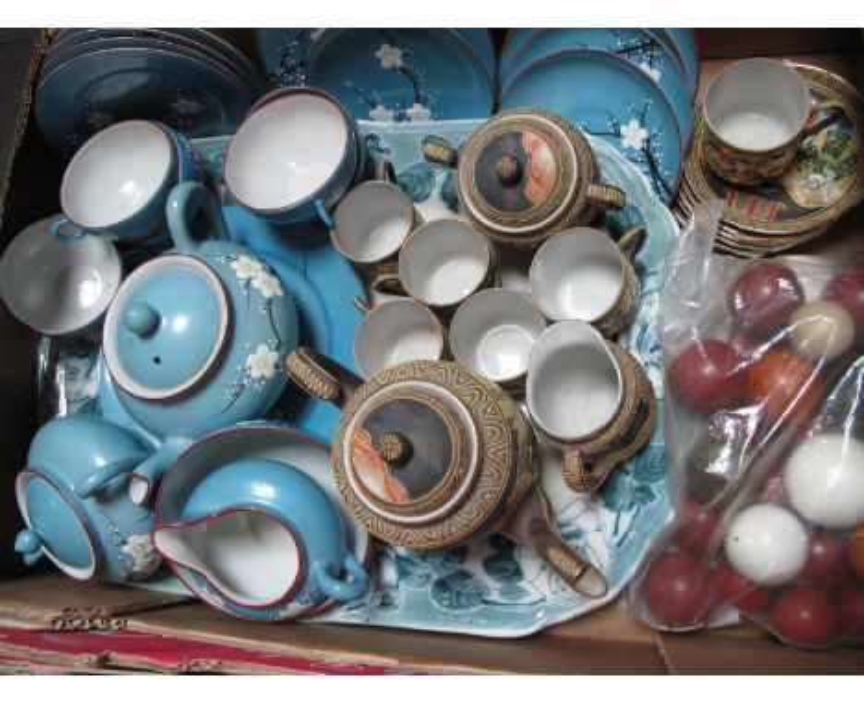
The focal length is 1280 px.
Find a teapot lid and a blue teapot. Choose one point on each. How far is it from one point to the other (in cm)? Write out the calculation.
Teapot lid: pixel (167, 327), depth ≈ 79.9 cm
Blue teapot: pixel (196, 334), depth ≈ 79.7 cm
Gap across the image ≈ 1.9 cm
Depth gap = 79.9 - 79.7 = 0.2 cm
Distance = sqrt(gap across the image^2 + depth gap^2) = sqrt(1.9^2 + 0.2^2) = 1.9 cm
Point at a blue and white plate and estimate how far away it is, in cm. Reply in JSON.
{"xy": [137, 96], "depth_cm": 92.0}
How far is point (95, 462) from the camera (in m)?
0.817
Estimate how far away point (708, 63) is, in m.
0.930
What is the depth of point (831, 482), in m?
0.711
